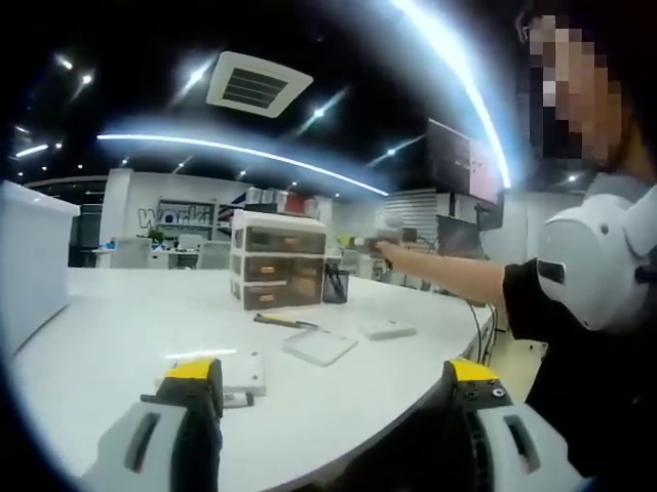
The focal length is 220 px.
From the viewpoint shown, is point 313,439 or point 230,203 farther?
point 230,203

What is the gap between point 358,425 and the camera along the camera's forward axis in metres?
0.168

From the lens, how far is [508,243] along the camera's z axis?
2801mm

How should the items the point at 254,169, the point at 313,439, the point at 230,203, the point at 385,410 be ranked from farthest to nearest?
1. the point at 230,203
2. the point at 254,169
3. the point at 385,410
4. the point at 313,439

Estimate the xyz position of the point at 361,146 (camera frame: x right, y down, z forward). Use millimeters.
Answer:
(492, -1918, 3247)

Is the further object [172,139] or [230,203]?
[230,203]

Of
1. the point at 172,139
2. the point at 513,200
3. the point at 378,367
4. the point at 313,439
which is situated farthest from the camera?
the point at 513,200

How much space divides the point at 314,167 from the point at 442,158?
374.8 centimetres

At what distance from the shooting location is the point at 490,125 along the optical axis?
1630 mm

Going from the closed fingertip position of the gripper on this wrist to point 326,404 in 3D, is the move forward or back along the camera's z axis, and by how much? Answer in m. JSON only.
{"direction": "forward", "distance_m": 0.077}

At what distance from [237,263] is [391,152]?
11.789 ft

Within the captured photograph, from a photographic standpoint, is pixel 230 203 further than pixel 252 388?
Yes

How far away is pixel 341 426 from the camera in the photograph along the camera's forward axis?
16.6 centimetres

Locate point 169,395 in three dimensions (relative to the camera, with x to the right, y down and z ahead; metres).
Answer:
(-0.067, 0.056, 0.057)

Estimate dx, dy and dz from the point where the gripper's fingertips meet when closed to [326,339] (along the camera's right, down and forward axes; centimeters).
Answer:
(-0.7, 9.1, 24.2)

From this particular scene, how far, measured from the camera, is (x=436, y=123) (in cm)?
81.7

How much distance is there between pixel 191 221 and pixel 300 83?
413.0 cm

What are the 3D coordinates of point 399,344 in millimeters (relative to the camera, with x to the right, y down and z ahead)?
(128, 161, 375)

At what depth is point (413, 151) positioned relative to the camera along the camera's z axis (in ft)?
10.331

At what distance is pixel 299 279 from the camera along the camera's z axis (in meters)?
0.564

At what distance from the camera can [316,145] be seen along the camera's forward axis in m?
3.300

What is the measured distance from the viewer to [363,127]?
8.766 ft

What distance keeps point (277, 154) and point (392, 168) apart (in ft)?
7.491

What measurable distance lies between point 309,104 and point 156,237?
2.764m

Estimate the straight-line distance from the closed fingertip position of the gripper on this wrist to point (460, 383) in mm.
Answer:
79

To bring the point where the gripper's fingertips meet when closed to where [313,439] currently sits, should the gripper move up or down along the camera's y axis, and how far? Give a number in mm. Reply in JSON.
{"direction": "down", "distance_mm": 112}

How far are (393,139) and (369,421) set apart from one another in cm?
352.7
